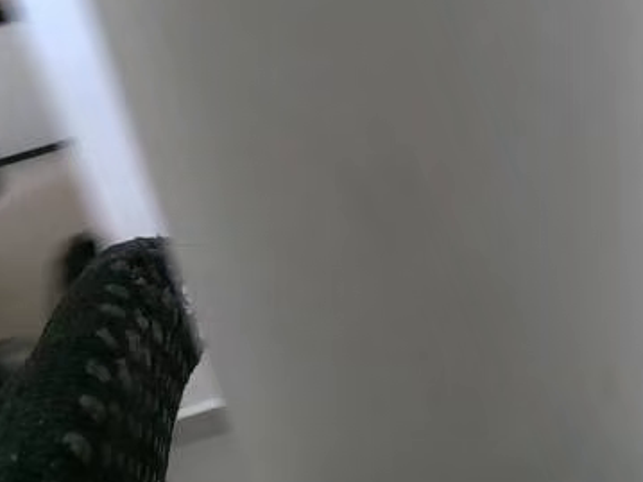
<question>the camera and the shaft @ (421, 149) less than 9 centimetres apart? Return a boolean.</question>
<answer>true</answer>
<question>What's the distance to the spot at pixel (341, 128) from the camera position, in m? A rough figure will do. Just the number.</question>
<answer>0.05</answer>
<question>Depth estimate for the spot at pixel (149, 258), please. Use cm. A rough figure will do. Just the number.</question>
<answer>8</answer>
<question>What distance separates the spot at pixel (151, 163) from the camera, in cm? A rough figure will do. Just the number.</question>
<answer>6</answer>
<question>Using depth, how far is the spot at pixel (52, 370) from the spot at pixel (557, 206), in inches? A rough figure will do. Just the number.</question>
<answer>2</answer>
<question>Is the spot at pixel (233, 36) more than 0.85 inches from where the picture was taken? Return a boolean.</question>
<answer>true</answer>
